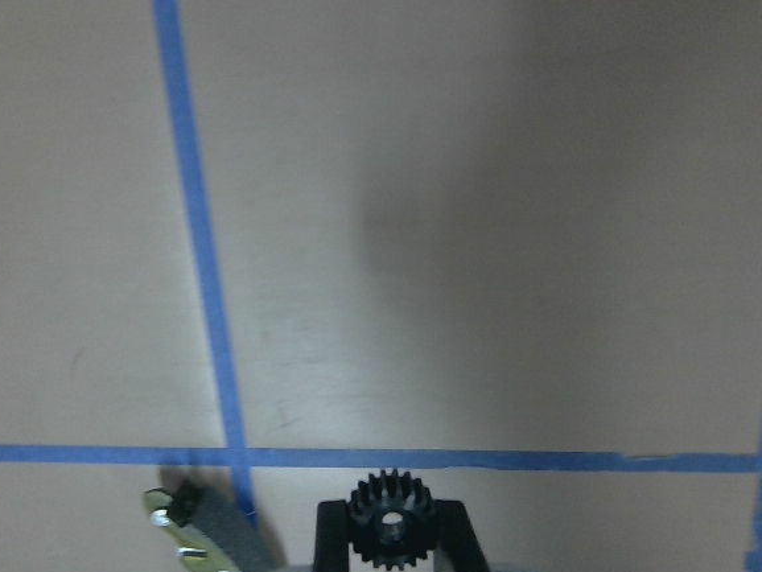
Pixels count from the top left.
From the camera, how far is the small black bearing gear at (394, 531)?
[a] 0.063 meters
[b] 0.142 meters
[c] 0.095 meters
b
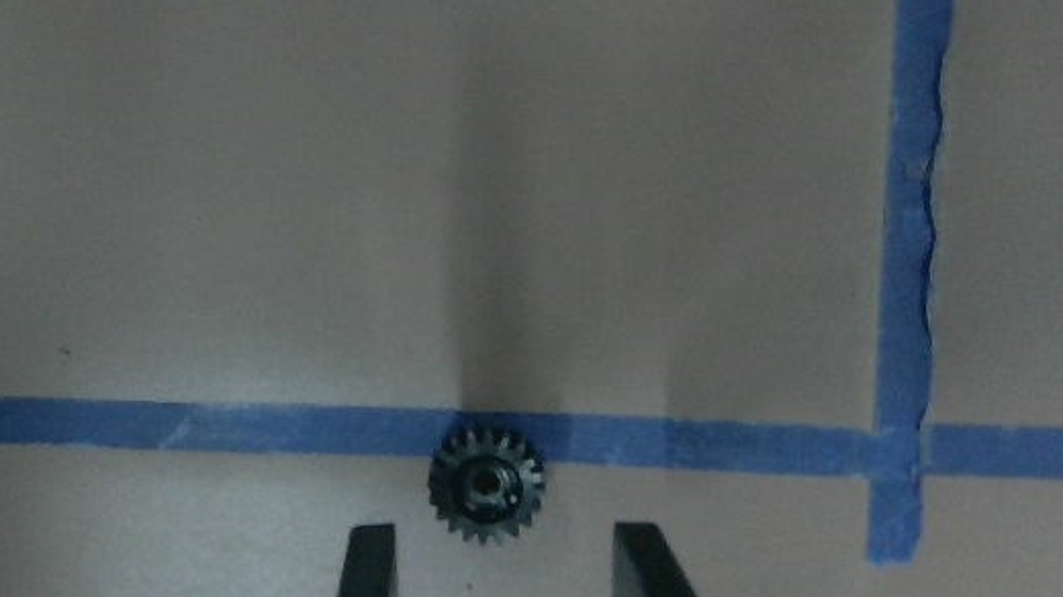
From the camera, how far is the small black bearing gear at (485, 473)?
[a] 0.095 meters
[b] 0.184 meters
b
